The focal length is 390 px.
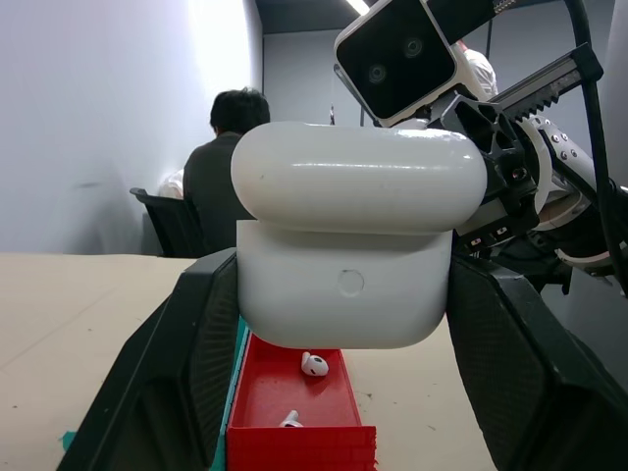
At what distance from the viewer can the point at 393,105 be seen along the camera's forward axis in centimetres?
17.4

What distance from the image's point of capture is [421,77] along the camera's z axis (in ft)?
0.54

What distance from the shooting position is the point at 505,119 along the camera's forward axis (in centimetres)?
13.2

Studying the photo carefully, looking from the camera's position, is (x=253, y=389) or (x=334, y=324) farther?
(x=253, y=389)

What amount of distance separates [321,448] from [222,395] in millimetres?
134

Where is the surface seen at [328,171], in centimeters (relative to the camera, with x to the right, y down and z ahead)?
(0.3, -1.3, 7.7)

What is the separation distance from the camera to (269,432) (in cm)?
18.4

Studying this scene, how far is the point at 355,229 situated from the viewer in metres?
0.08

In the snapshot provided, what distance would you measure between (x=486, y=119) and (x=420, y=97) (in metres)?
0.04

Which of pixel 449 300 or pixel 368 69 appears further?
pixel 368 69

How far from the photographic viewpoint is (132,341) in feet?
0.22

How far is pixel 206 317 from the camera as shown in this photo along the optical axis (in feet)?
0.23

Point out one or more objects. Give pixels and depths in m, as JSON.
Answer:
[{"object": "red tray", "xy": [293, 432], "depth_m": 0.185}, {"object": "white case", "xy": [343, 279], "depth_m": 0.088}]

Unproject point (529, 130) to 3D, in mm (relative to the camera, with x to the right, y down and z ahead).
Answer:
(92, -44, 161)

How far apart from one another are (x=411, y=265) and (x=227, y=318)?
42mm

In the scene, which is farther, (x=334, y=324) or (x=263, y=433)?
(x=263, y=433)

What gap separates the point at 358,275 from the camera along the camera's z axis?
8.8cm

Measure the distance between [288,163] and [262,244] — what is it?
0.02 meters
